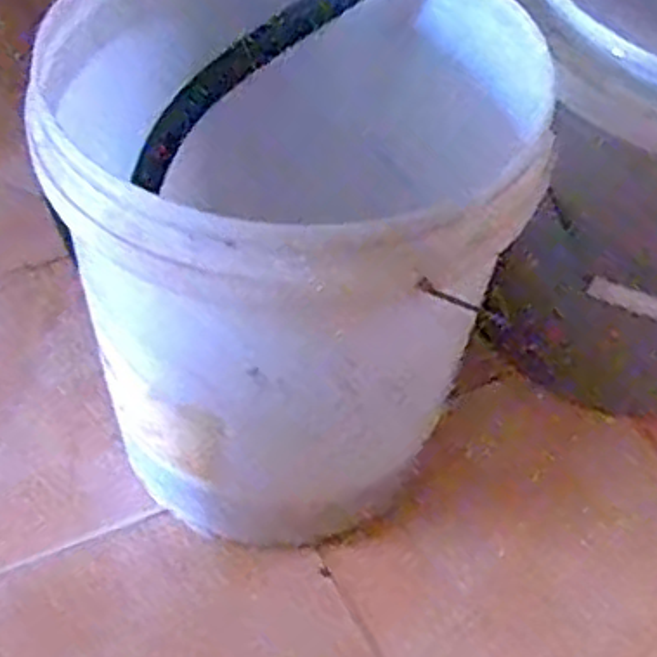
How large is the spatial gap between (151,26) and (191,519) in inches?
14.41

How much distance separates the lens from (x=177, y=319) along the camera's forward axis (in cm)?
57.5

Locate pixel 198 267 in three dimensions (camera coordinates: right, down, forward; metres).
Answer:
(-0.071, -0.033, 0.530)

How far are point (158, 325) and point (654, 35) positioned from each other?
0.368 metres

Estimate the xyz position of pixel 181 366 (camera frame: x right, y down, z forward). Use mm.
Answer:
(-92, 23, 608)

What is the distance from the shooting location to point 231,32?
688 mm

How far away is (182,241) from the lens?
51.8 centimetres

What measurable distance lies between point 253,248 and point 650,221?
0.295 metres

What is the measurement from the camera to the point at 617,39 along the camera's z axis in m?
0.642

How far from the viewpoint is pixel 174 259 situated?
20.80 inches

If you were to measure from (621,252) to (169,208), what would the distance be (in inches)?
13.10

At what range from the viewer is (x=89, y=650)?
69.2 cm

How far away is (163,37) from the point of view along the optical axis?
663mm

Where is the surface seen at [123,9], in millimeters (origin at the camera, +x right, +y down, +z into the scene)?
(-131, -204, 624)

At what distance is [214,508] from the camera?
0.723 metres

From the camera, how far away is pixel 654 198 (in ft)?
2.178
